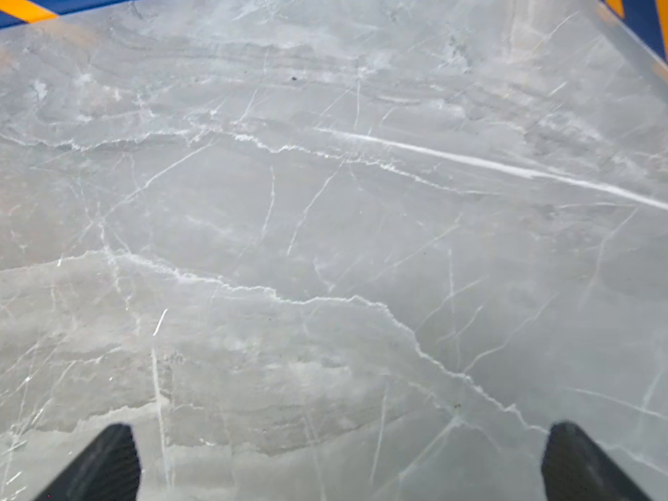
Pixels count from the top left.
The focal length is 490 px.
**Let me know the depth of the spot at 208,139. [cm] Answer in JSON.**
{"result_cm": 28.7}

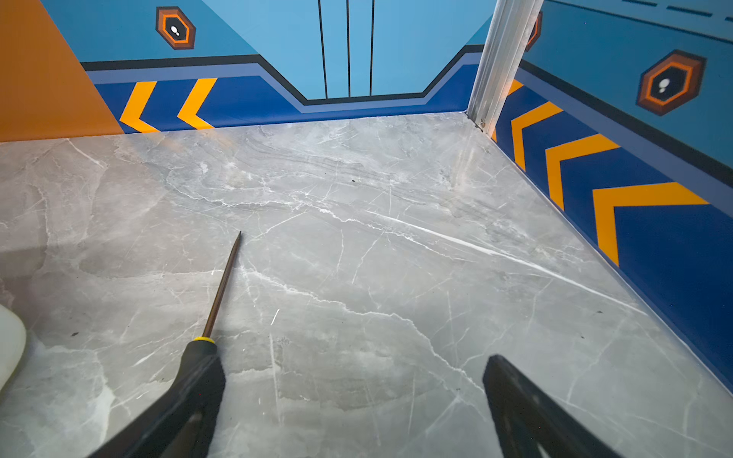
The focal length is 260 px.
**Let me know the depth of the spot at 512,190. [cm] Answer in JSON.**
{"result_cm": 28.6}

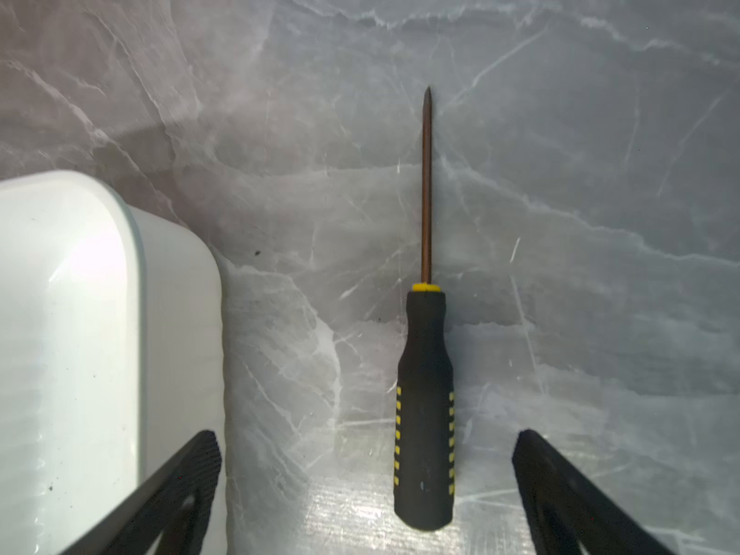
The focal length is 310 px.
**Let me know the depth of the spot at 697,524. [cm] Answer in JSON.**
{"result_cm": 12.4}

